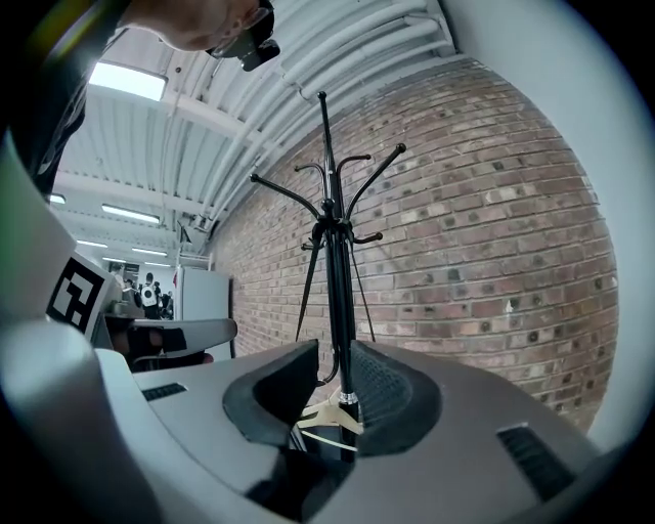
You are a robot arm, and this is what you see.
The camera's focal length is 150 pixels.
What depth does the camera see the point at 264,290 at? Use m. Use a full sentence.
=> The z-distance from the camera to the point at 264,290 is 1.134 m.
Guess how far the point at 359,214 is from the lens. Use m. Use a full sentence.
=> The point at 359,214 sits 0.684 m from the camera.
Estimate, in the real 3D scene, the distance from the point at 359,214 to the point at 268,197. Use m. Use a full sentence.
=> The straight-line distance between the point at 359,214 and the point at 268,197 is 1.041 m.
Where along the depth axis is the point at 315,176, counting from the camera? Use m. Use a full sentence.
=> The photo places the point at 315,176 at a depth of 0.933 m.
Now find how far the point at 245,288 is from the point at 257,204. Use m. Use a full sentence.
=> Taking depth into account, the point at 257,204 and the point at 245,288 are 0.874 m apart.
